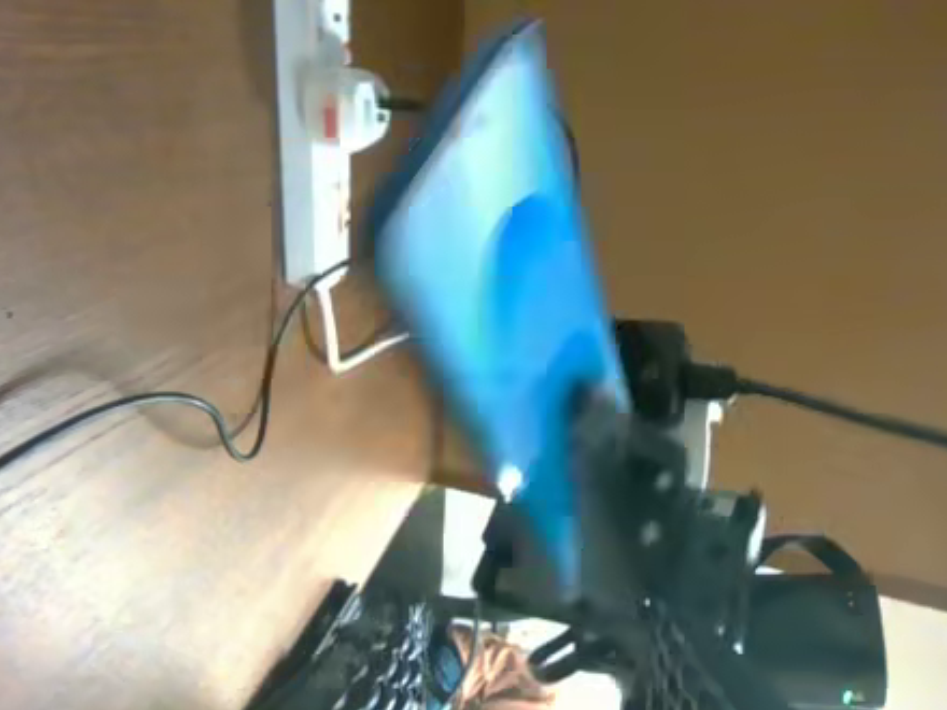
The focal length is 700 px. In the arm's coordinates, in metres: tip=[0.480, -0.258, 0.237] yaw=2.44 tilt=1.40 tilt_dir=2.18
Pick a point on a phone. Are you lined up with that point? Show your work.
Phone: at (476, 218)
Going straight down, the gripper lands: left of the picture
Offset right in the picture ~ 0.076 m
Offset up in the picture ~ 0.021 m
Picture right, in the arm's axes = (cos(yaw), sin(yaw)) = (cos(2.44), sin(2.44)) = (-0.764, 0.645)
Picture up, in the arm's axes = (-sin(yaw), cos(yaw)) = (-0.645, -0.764)
Move = offset right * picture right + offset up * picture up = 0.076 * (-0.764, 0.645) + 0.021 * (-0.645, -0.764) = (-0.072, 0.033) m
Target = tip + move = (0.480, -0.258) + (-0.072, 0.033) = (0.408, -0.225) m
Distance to move = sqrt((-0.072)**2 + 0.033**2) = 0.079 m
Lined up (within 0.02 m)? 0.079 >= 0.02, so no
